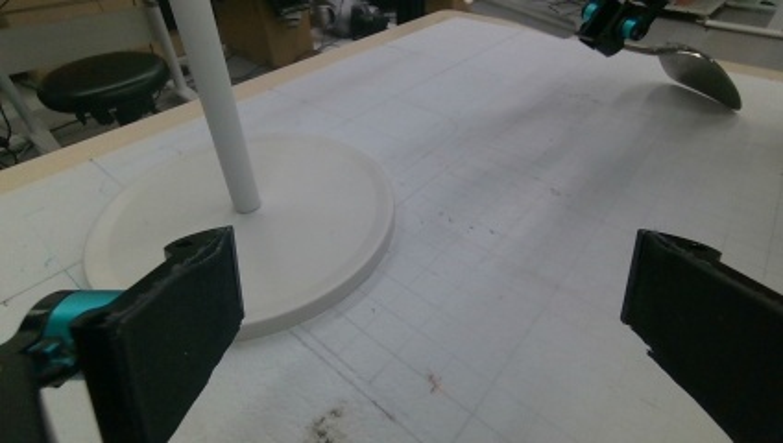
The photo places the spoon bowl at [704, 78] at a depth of 16.6 in.
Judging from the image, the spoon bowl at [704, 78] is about 3.5 in long.
